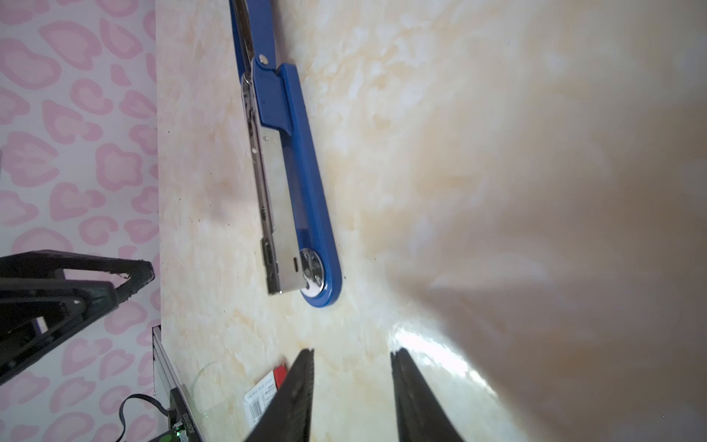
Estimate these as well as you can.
What's the camera's distance to pixel (181,25) in millimeters? 353 millimetres
What's the camera's distance to pixel (340,144) in millimeters? 144 millimetres
What's the camera's distance to pixel (257,387) in millimeters? 204 millimetres
